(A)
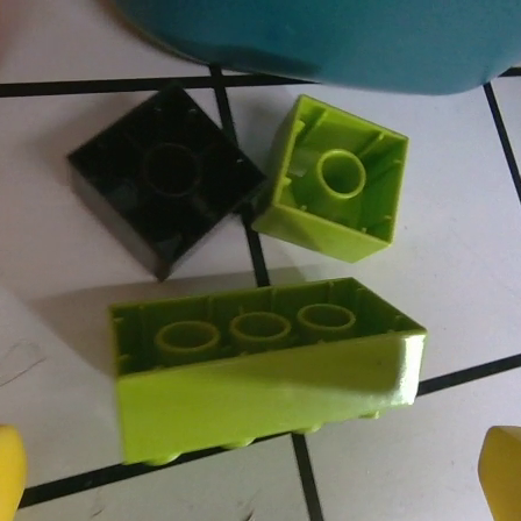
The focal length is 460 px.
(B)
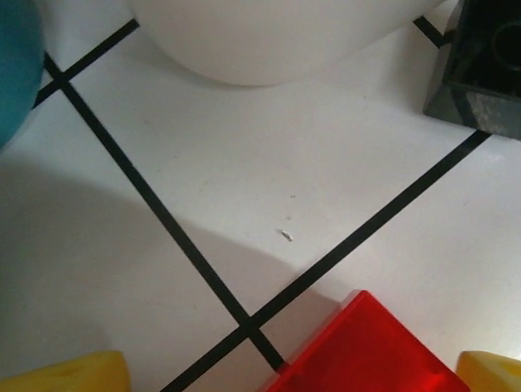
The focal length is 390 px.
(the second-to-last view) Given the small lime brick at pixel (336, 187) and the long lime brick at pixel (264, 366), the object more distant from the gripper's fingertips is the small lime brick.
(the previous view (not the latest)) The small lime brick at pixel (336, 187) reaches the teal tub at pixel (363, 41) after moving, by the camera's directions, 0.005 meters right, 0.035 meters up and 0.009 meters back.
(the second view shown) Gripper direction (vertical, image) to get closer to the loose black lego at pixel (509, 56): up.
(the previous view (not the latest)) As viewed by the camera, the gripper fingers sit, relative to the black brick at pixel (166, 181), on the right.
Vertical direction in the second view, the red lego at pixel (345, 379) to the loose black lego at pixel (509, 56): up.
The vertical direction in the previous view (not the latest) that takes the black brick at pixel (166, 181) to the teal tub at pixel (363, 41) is up.
